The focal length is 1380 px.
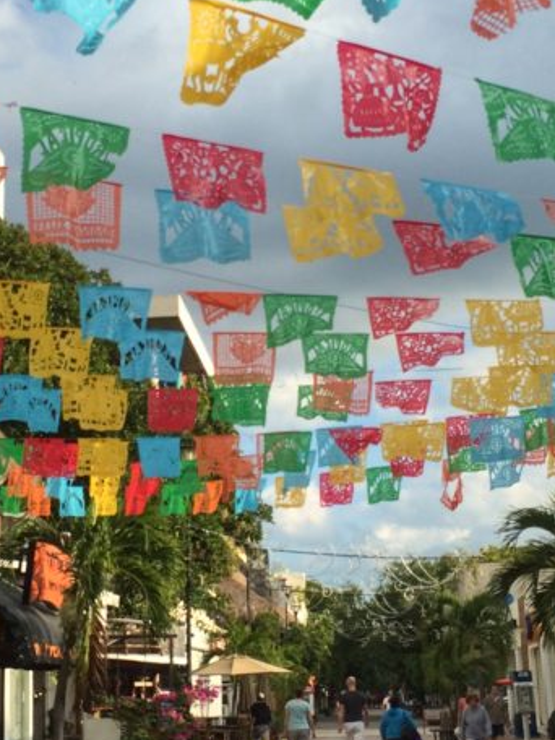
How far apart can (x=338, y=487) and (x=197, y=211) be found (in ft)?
28.5

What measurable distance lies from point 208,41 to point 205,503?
13.8 m

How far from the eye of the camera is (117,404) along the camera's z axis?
15.8 meters

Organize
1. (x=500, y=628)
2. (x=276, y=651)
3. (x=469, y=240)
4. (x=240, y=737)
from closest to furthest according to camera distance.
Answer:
(x=469, y=240)
(x=240, y=737)
(x=276, y=651)
(x=500, y=628)

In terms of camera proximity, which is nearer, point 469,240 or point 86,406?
point 469,240

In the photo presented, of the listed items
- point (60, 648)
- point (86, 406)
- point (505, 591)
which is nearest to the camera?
point (86, 406)

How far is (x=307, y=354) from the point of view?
1520 cm

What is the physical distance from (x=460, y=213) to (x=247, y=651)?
33.9 meters

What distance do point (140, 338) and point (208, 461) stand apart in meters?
5.70

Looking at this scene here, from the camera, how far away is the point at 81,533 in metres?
26.6

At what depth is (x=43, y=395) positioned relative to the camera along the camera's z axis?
16.3m

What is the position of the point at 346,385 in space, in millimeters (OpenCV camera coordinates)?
(818, 187, 16612)

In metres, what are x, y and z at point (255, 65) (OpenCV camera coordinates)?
(-0.15, -2.01, 9.17)

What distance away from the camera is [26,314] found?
13.8m

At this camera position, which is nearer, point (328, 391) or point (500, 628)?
point (328, 391)

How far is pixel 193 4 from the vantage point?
30.0 feet

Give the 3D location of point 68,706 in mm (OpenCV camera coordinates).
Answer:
(-5167, 8347, 33827)

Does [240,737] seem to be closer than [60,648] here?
No

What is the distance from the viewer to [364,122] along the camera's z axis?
10.1 meters

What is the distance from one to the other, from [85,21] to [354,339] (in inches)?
293

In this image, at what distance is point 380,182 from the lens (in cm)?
1166

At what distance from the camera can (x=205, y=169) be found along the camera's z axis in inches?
443

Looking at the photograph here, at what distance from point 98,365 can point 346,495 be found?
15.6ft
